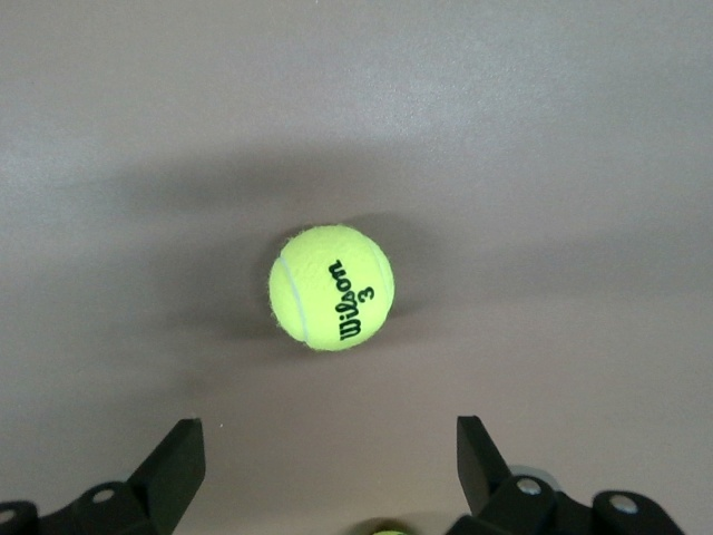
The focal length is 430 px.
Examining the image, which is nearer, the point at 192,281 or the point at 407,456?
the point at 192,281

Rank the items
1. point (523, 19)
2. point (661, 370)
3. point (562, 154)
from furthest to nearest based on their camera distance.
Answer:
point (661, 370) > point (562, 154) > point (523, 19)

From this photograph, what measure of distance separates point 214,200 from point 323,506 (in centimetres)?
23.4

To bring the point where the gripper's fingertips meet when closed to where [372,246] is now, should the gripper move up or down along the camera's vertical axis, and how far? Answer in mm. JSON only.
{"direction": "up", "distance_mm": 71}

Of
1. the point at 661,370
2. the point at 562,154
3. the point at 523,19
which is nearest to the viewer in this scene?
the point at 523,19

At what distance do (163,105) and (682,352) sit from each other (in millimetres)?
359

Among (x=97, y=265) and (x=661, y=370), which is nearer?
(x=97, y=265)

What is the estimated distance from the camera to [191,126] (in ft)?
0.788

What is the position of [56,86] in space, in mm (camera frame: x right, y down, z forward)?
(-165, -100, 233)

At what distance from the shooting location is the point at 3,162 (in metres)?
0.244

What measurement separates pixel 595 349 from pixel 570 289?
0.048m

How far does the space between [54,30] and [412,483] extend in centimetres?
35.6

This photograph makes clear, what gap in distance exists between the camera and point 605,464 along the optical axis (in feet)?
1.018

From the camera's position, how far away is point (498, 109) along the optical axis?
0.239 meters

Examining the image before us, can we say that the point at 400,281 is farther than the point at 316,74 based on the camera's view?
Yes

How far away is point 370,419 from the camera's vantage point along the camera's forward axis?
297 millimetres

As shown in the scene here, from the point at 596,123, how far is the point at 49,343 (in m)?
0.362

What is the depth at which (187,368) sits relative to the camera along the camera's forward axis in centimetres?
28.4

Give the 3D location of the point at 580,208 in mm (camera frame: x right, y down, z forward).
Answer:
(133, -36, 256)

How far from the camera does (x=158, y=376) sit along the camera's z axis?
0.285 meters

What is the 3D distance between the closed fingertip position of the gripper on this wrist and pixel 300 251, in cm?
8.8

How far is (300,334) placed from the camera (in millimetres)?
220

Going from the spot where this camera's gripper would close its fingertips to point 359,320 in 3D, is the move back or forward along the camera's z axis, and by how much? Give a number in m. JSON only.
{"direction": "forward", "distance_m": 0.051}

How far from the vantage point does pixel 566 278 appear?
0.881ft

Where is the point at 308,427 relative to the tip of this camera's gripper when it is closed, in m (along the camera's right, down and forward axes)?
(-0.025, 0.050, 0.134)

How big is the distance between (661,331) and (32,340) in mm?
410

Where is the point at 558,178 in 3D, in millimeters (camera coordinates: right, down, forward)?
(117, -53, 251)
